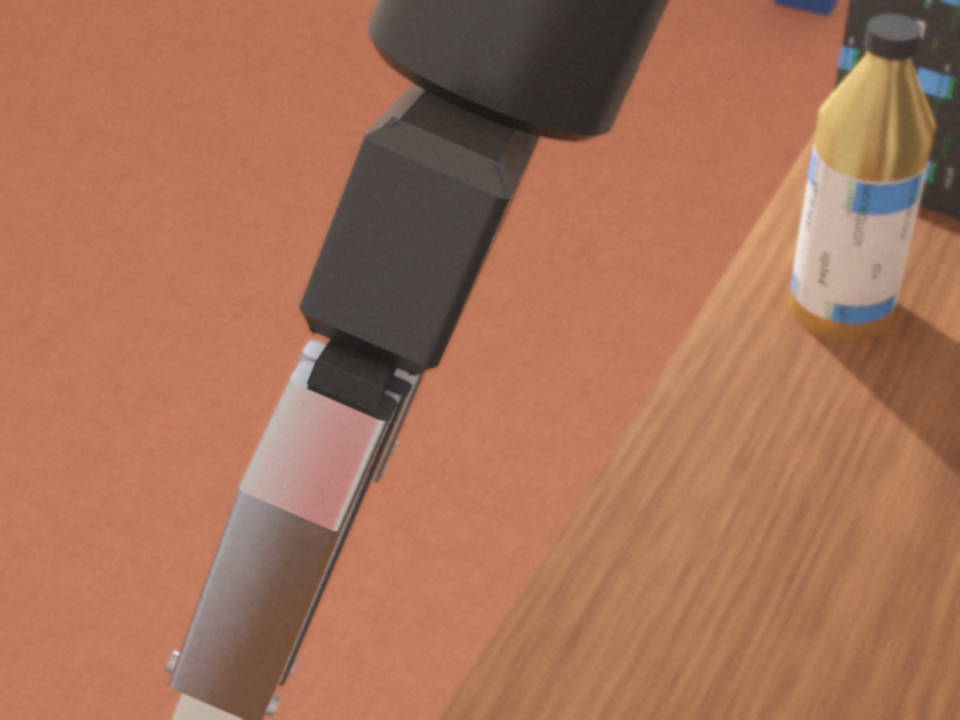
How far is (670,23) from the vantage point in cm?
297.3

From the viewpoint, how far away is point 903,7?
1017 millimetres

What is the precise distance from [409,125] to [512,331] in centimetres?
200.7

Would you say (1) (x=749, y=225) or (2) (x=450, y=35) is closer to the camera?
(2) (x=450, y=35)

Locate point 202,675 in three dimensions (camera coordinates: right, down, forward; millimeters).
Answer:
(-55, 63, 307)

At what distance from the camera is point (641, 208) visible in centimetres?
251.8

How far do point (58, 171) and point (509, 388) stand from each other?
36.82 inches

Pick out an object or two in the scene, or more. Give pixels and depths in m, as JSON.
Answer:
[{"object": "bottle", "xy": [864, 190], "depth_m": 0.913}]

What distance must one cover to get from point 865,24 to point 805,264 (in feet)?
0.610

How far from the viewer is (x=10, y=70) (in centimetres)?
285.9

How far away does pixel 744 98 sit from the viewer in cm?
276.8

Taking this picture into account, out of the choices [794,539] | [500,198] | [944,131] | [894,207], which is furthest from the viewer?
[944,131]

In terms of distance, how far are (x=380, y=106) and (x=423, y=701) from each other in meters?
1.293

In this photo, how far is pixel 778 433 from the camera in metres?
0.926

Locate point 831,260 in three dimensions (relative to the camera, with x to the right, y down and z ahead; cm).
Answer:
(21.8, -6.2, 95.4)

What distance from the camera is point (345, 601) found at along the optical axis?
74.89 inches

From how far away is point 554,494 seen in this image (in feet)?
6.680

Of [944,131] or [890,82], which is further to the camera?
[944,131]
